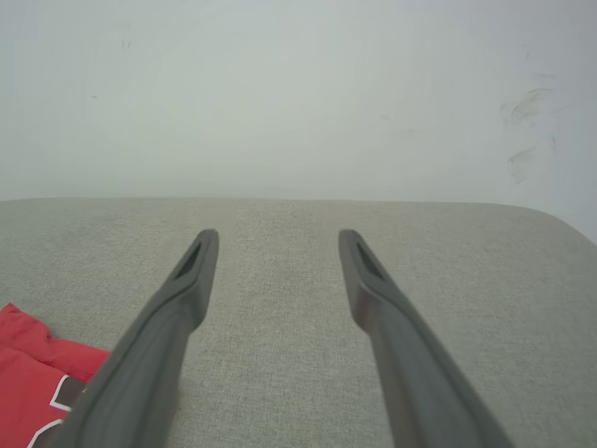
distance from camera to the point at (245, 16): 53.2 centimetres
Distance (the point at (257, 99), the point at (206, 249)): 56.9 centimetres
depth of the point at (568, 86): 54.5 centimetres
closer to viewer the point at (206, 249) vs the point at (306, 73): the point at (206, 249)
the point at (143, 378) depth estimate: 5.8 centimetres
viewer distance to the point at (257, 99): 59.9 centimetres
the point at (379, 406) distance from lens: 22.6 centimetres
